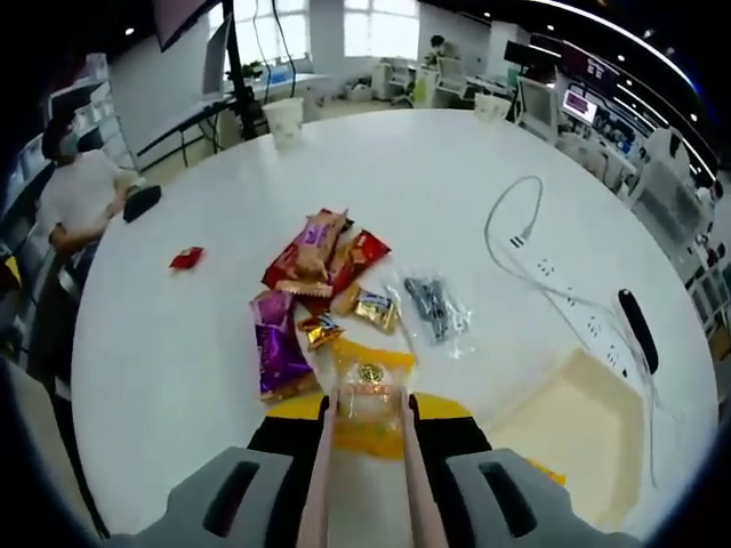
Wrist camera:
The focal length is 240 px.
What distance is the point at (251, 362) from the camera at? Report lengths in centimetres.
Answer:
15.2
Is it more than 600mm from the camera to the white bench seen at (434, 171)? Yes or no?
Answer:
no
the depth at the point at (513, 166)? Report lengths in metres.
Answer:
0.345
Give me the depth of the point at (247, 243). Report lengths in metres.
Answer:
0.220
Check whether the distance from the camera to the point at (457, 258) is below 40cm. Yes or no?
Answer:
yes
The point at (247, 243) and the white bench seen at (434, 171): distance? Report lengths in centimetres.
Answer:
25.6
